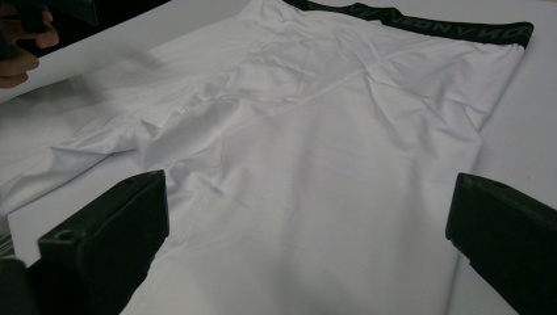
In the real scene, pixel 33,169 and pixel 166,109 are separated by 11.7cm, point to point.
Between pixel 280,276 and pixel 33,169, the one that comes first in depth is pixel 280,276.
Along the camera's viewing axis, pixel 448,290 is 13.3cm out.
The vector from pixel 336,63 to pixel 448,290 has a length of 21.5cm.
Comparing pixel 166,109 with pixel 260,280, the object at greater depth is pixel 166,109.
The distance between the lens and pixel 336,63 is 28.0cm.
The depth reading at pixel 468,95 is 21.7cm.
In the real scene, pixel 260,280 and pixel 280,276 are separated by 1.1cm, point to point.
